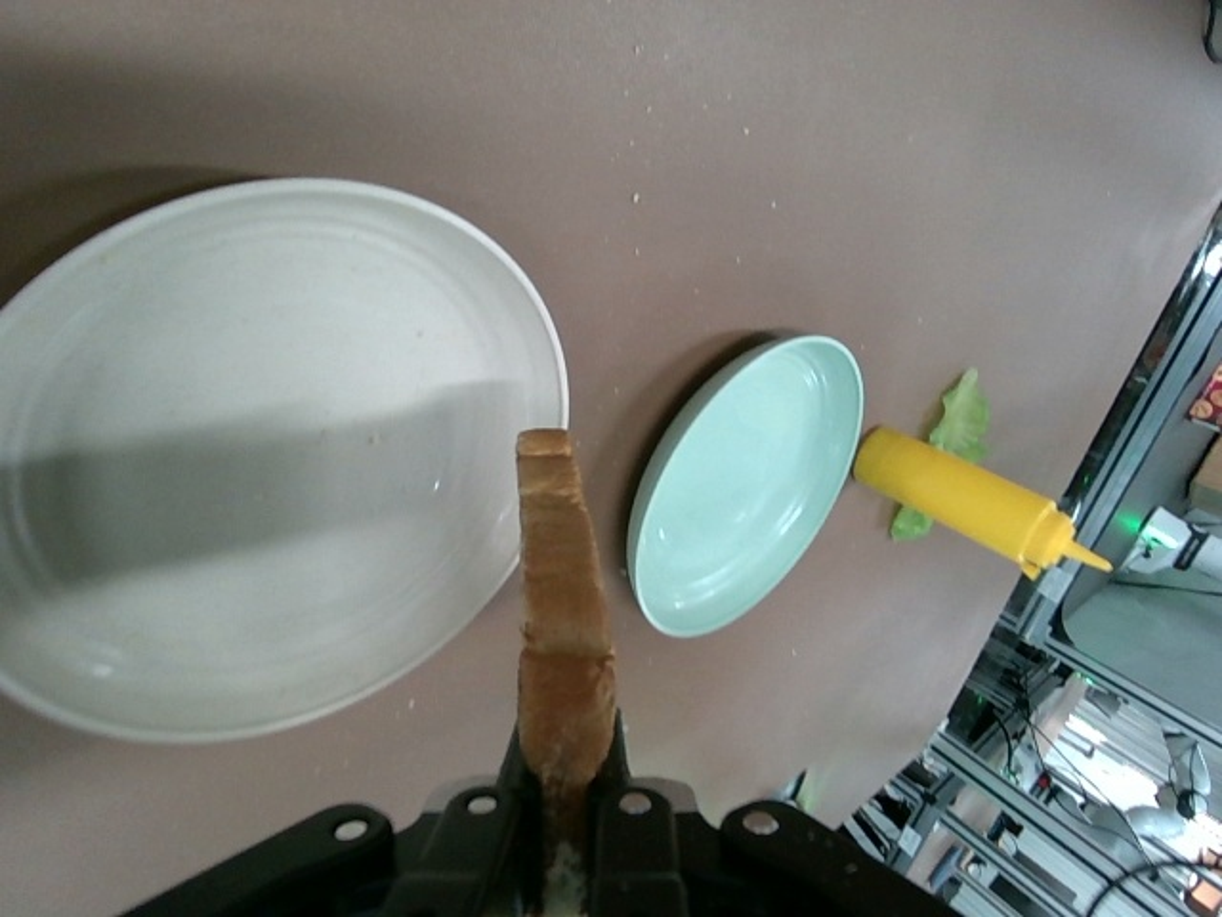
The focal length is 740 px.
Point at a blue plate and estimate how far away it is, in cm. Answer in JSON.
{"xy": [749, 469], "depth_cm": 47.1}
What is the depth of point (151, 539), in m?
0.233
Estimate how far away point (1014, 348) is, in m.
0.730
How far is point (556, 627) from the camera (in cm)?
13.4
